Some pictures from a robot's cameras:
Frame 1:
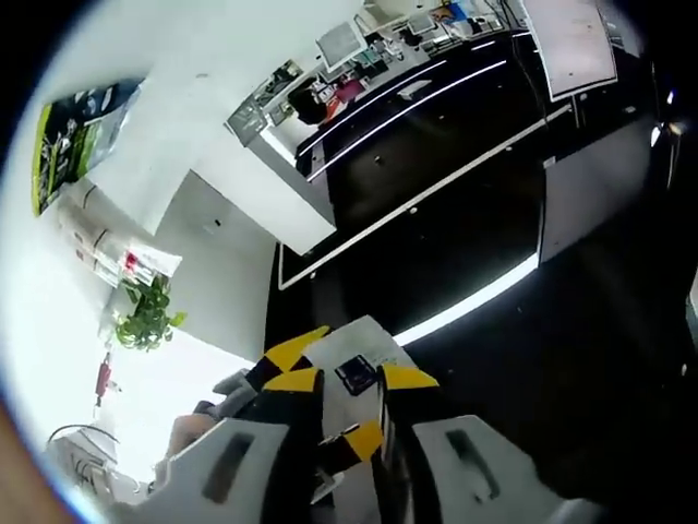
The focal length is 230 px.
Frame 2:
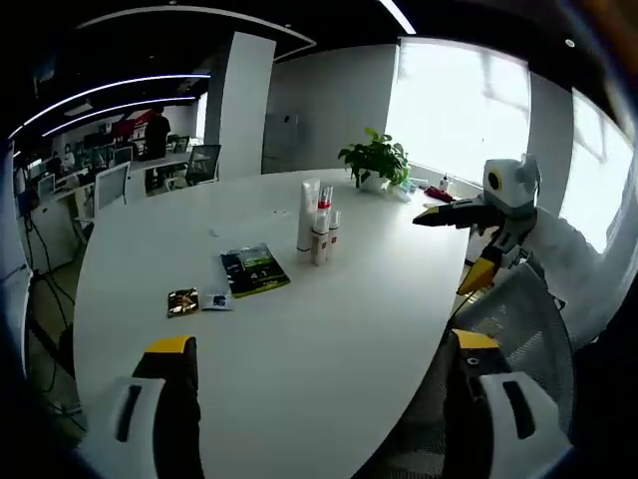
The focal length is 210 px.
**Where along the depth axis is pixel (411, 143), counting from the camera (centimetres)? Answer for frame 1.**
355 centimetres

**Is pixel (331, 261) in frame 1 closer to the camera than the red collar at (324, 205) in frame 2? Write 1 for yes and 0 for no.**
0

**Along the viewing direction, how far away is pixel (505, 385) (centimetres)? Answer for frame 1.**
149 centimetres

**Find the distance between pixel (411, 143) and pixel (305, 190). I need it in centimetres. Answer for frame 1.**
204 centimetres

